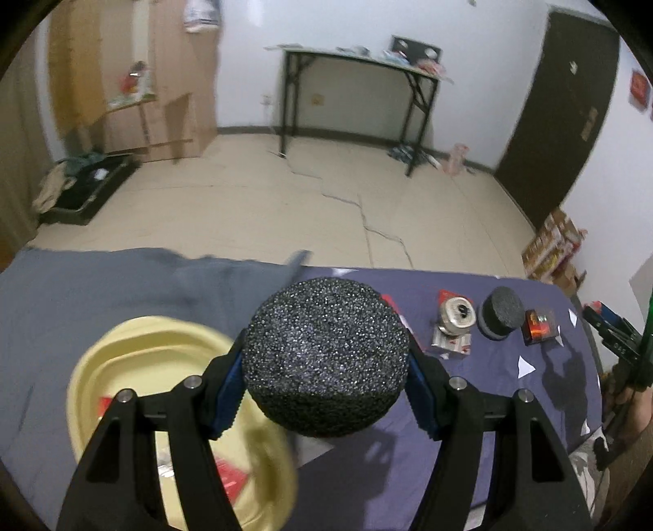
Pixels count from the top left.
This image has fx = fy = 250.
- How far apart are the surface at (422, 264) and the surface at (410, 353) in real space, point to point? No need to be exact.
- That's roughly 101 centimetres.
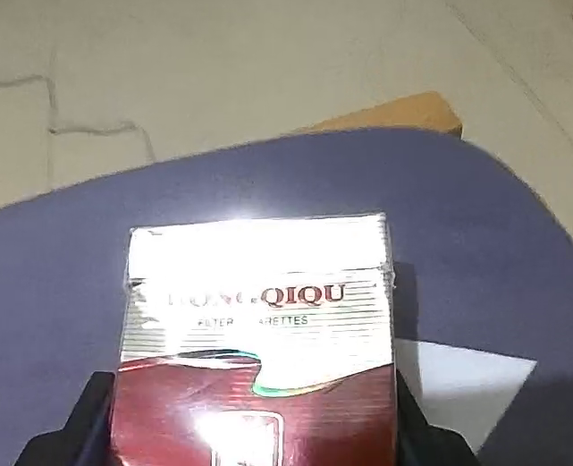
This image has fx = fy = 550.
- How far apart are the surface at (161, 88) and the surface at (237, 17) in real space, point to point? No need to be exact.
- That's roughly 23 centimetres.
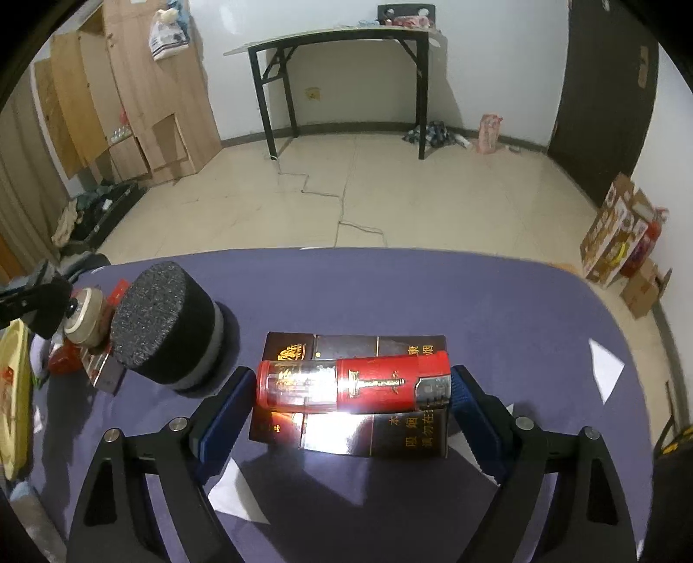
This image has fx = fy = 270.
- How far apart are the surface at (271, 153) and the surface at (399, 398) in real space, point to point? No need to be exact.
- That's roughly 154 centimetres.
